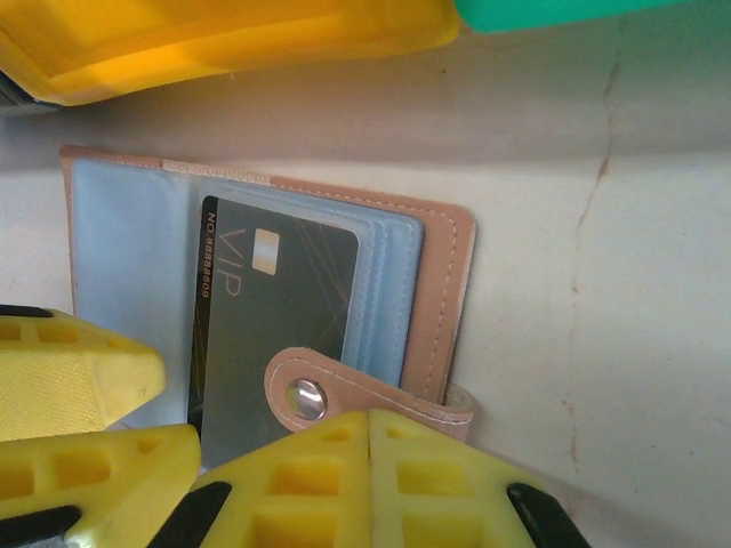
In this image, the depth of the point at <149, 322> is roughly 6.0 inches.
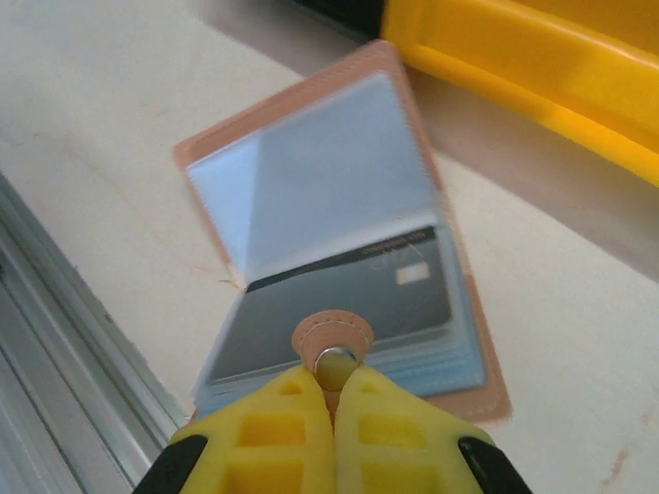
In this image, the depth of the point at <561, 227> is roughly 5.7 inches.
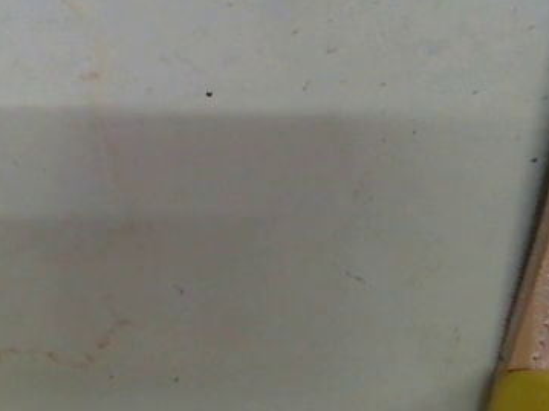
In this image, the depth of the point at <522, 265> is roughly 3.1 inches.
